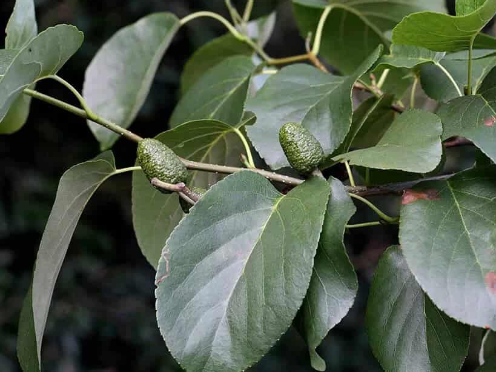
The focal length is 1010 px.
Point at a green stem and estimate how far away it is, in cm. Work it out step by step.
Pixel: (83, 115)
Opposite edges: (24, 89), (142, 139)
Size in the image = √((142 − 24)² + (139 − 89)²) = 128 px
Physical size ≈ 5.2 cm
Distance = focal length × physical size ÷ size in the image = 1010 × 5.2 ÷ 128 = 41.0 cm
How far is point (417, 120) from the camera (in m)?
0.39
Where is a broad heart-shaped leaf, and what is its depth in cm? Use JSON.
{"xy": [473, 245], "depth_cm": 36.6}
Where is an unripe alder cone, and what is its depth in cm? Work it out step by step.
Pixel: (160, 162)
Opposite edges: (138, 143), (184, 182)
Size in the image = √((184 − 138)² + (182 − 143)²) = 60 px
Physical size ≈ 2.3 cm
Distance = focal length × physical size ÷ size in the image = 1010 × 2.3 ÷ 60 = 38.7 cm
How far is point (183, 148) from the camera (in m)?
0.45
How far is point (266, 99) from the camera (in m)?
0.43
